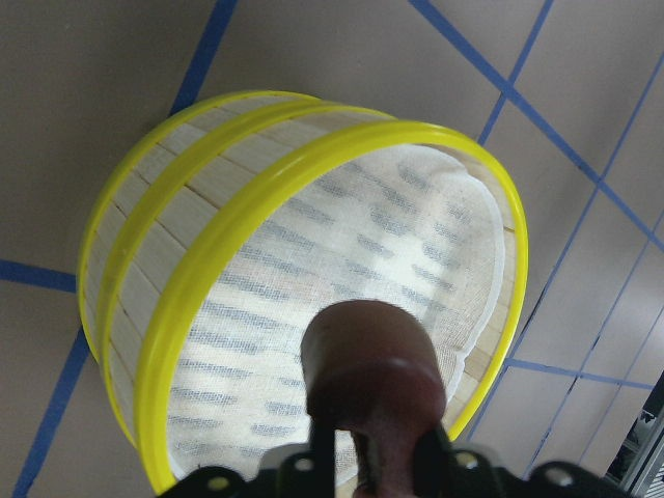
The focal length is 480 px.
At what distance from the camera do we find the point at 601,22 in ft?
1.462

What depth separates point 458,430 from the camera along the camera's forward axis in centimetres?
30.5

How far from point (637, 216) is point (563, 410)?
12.74 inches

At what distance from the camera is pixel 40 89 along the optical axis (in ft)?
0.705

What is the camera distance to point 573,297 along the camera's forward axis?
2.065 ft

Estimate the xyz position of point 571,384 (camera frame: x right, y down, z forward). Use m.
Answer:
(0.363, 0.211, 0.741)

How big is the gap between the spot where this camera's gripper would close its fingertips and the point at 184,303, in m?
0.075

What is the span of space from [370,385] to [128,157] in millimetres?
180

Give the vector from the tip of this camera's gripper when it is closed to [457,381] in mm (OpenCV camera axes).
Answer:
(66, 28, 151)

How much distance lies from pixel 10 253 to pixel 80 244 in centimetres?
3.0

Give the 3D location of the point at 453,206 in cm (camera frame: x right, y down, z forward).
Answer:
(6.6, -2.3, 27.1)

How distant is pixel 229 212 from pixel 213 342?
0.075m

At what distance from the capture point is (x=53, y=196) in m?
0.233

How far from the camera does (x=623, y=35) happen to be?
47.5 cm

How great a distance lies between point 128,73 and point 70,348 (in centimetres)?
15.1

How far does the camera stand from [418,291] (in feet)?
0.938

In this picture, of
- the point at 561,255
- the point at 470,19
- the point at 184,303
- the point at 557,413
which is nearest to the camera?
the point at 184,303

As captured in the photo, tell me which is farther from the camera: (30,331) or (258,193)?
(30,331)

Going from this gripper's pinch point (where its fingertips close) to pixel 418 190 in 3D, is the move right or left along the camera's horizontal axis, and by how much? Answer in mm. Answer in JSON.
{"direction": "right", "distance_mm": 31}

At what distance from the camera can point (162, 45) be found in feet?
0.779

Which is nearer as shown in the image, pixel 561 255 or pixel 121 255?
pixel 121 255

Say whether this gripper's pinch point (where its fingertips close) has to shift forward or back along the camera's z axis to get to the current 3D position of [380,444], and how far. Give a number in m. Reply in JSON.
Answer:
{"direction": "back", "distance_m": 0.026}

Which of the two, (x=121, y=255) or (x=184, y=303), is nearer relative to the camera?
(x=184, y=303)

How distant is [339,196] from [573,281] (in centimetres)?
49.5

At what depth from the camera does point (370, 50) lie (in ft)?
1.016

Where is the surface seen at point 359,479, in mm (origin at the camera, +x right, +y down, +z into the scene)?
(7, 72, 150)

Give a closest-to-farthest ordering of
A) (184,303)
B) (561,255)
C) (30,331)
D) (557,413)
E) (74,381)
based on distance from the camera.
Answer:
(184,303)
(30,331)
(74,381)
(561,255)
(557,413)
